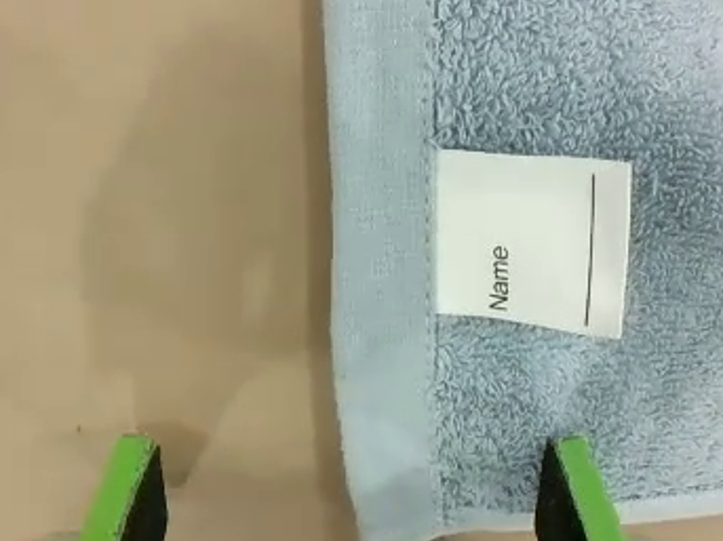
Confirm or deny: the white label is wider than 2 centimetres. Return a boolean.
true

From where this photo was taken, how far away is the white label (centimeters)? Roughly is fine. Say it as you would aloud.
thirteen centimetres

